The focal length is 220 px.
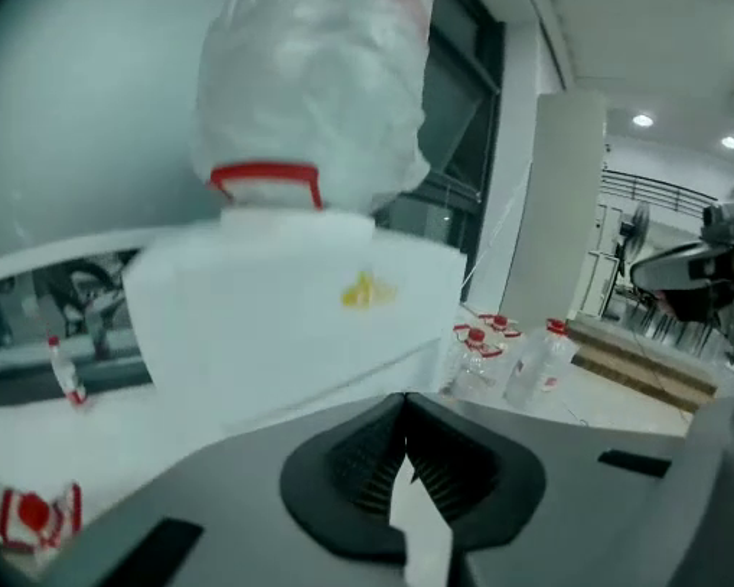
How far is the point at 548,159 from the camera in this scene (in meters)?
0.899

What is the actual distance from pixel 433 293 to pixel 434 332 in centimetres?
5.4

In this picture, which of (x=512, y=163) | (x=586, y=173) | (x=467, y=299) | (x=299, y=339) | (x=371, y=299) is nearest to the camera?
(x=299, y=339)

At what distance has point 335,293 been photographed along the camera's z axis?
158 mm

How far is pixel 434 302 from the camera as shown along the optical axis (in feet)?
0.779

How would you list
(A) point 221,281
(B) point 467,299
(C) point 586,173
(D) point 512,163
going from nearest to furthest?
(A) point 221,281, (C) point 586,173, (D) point 512,163, (B) point 467,299

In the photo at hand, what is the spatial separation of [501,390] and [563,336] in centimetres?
43.5

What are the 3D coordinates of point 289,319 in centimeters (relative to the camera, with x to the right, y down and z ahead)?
(-5.2, 1.7, 14.4)

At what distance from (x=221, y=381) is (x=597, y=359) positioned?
2.369m

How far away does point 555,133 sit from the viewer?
2.692 ft

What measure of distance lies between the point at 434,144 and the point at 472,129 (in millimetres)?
338

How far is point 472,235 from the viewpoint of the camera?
1377 millimetres

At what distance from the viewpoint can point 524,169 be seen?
40.58 inches

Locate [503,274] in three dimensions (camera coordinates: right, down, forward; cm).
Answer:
(88.2, -12.2, 123.7)

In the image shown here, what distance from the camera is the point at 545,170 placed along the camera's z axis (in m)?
0.930

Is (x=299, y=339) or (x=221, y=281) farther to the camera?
(x=299, y=339)

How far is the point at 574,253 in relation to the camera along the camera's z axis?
2.901ft

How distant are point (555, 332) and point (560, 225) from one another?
62.0cm

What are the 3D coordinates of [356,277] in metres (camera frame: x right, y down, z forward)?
(-0.008, -0.012, 0.165)

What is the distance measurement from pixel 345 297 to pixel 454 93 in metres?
1.561

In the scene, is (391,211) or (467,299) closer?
(391,211)

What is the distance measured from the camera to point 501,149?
3.660ft
